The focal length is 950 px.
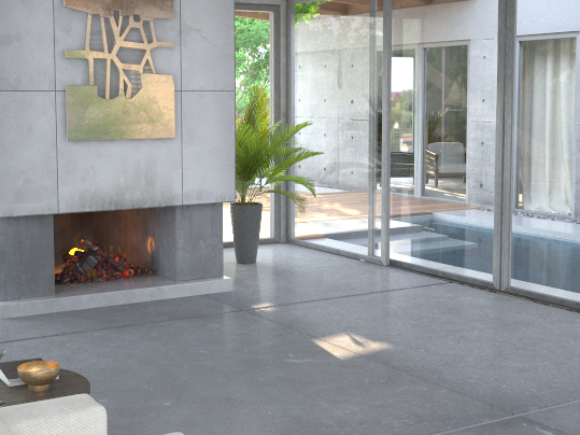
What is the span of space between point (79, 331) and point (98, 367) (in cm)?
97

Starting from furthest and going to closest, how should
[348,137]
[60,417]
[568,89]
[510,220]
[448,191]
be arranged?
1. [348,137]
2. [448,191]
3. [510,220]
4. [568,89]
5. [60,417]

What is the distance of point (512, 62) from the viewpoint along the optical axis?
26.0 feet

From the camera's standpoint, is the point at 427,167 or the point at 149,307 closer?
the point at 149,307

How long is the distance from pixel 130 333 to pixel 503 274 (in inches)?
130

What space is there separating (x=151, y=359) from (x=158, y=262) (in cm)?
234

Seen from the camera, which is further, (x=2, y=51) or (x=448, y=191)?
(x=448, y=191)

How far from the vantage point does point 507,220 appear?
8124mm

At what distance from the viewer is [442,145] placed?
875cm

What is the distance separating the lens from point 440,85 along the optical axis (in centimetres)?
871

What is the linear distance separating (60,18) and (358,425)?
4.00 metres

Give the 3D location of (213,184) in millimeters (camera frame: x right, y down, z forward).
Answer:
(-643, -276, 8000)

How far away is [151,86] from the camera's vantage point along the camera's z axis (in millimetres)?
7559

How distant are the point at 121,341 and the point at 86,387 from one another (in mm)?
2486

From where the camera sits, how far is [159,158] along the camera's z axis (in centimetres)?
771

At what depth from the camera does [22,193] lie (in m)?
7.13

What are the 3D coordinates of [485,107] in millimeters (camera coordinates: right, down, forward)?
(1682, -950, 8254)

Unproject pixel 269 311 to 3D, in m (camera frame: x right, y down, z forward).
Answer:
(-0.16, 0.73, 7.43)

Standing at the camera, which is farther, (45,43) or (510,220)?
(510,220)

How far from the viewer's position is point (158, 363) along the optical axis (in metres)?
5.98

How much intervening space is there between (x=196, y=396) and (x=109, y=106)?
9.57ft

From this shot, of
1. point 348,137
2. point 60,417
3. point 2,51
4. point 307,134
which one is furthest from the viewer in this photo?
point 307,134

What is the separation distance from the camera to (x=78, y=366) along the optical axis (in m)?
5.90
